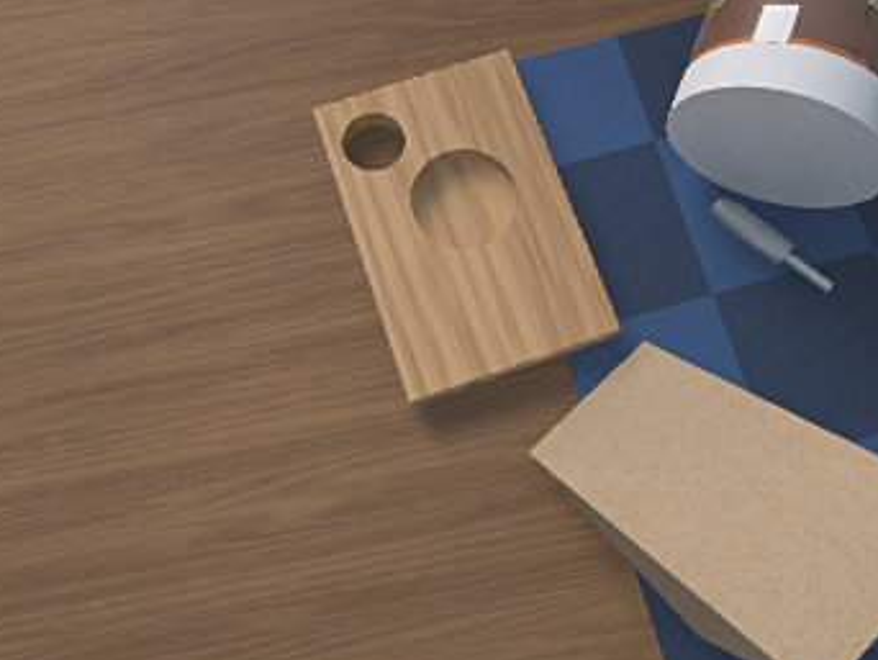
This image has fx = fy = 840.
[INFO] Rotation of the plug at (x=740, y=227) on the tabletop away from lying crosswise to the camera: 40°
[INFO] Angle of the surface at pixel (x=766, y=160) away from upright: 0°
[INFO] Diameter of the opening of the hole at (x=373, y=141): 0.022 m
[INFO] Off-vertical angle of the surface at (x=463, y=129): 90°
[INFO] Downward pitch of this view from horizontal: 78°
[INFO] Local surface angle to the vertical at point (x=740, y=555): 39°
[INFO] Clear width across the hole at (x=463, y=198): 0.035 m
